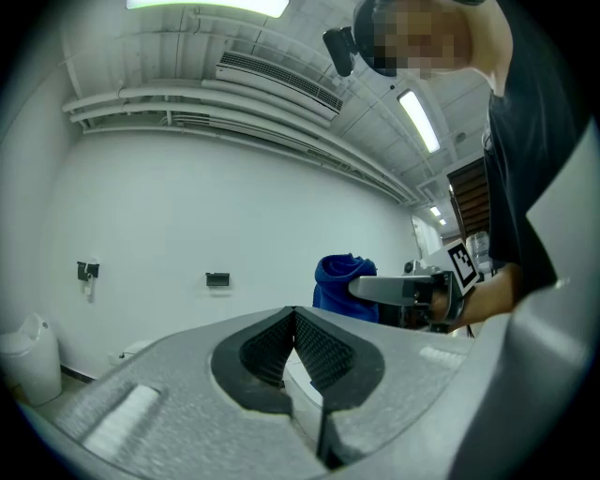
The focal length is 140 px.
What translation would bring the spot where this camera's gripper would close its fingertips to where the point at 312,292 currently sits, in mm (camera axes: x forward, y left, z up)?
(1224, -160, -490)

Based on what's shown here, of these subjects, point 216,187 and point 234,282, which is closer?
point 234,282

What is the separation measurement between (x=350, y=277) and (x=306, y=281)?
124.9 cm

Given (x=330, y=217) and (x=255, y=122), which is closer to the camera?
(x=255, y=122)

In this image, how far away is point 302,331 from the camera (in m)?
0.093

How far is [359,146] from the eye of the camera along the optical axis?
6.255 ft

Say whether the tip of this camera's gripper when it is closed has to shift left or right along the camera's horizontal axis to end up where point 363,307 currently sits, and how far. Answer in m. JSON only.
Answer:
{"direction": "right", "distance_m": 0.069}

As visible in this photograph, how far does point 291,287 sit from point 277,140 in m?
1.669

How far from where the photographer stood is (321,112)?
1225 mm

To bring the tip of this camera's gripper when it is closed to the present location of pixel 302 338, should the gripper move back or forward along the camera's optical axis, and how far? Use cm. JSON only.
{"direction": "back", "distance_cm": 1.8}

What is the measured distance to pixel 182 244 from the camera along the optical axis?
0.927 m

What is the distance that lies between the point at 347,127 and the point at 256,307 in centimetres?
240.3

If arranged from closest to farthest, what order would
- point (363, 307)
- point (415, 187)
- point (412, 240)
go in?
point (363, 307), point (415, 187), point (412, 240)

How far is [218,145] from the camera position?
4.174ft

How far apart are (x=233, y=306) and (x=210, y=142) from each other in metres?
1.665

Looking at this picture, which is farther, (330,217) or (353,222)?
(353,222)

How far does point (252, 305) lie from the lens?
3.460 feet

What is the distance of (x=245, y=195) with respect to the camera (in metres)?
1.279

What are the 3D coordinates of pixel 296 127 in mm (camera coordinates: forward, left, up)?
(1342, -13, 1230)

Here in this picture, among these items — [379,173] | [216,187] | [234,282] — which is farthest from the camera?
[379,173]

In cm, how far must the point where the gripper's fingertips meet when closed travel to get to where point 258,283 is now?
111.6

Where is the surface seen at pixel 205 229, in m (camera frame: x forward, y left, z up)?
(1.041, 0.732, 0.064)

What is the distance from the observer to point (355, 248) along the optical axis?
1.797 metres

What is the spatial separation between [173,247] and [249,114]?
140.5 centimetres

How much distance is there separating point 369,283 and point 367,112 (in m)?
2.192

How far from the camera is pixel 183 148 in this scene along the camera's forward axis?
3.527ft

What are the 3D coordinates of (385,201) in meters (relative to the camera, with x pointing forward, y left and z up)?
(2.699, -1.946, 0.779)
